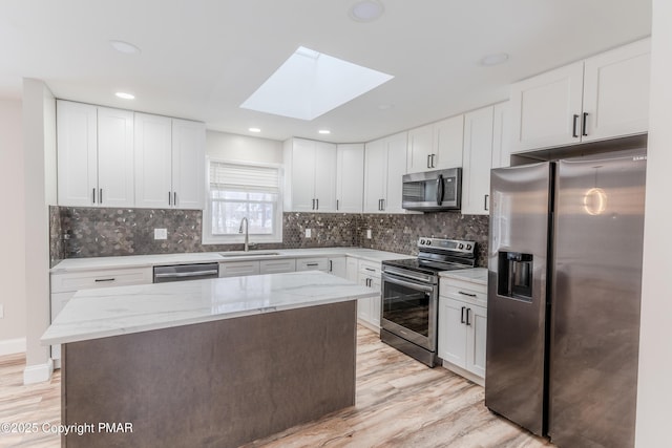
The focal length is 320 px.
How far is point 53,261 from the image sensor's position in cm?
283

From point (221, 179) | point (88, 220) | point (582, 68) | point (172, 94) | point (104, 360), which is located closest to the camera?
point (104, 360)

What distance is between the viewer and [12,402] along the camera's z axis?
2.35 m

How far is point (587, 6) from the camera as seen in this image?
1562 mm

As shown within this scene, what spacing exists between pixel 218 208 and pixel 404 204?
236 cm

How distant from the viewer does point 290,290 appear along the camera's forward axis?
6.99 feet

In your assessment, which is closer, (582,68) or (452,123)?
(582,68)

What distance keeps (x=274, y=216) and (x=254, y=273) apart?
1055 mm

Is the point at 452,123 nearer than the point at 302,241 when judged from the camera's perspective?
Yes

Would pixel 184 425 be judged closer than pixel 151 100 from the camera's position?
Yes

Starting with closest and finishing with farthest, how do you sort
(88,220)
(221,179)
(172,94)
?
(172,94)
(88,220)
(221,179)

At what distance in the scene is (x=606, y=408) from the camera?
174 cm

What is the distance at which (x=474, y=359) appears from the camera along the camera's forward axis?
8.79 ft

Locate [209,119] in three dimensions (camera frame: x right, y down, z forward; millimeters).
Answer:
(-1426, -1183, 3574)

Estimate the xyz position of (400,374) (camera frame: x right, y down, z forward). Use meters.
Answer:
(0.59, 1.36, 2.88)

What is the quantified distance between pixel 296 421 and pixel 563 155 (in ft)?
9.30

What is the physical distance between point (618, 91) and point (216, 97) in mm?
2982

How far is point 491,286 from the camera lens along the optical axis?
2320 mm

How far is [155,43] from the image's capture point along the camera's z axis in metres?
1.99

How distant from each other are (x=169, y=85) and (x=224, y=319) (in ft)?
6.72

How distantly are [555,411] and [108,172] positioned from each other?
13.9 ft

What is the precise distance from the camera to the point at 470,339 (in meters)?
2.69

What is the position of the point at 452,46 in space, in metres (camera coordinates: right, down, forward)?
(0.71, -1.09, 1.95)
